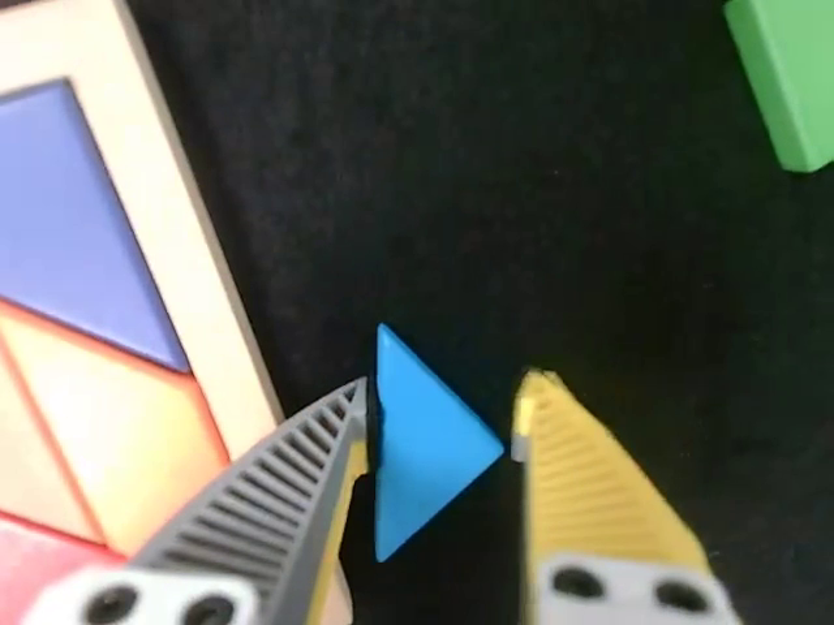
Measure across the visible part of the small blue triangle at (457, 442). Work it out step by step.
Physical size ≈ 2.3 cm
Edge pixels: (381, 442), (500, 443)
Size in pixels = √((500 - 381)² + (443 - 442)²) = 119 px
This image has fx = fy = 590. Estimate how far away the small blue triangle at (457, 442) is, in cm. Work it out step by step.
Distance = focal length × physical size / size in pixels = 590 × 2.3 / 119 = 11.4 cm
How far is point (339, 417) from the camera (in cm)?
11.1
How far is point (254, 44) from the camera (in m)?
0.09
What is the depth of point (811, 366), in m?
0.13
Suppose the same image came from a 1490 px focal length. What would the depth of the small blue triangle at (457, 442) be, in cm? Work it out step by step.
Distance = focal length × physical size / size in pixels = 1490 × 2.3 / 119 = 28.8 cm
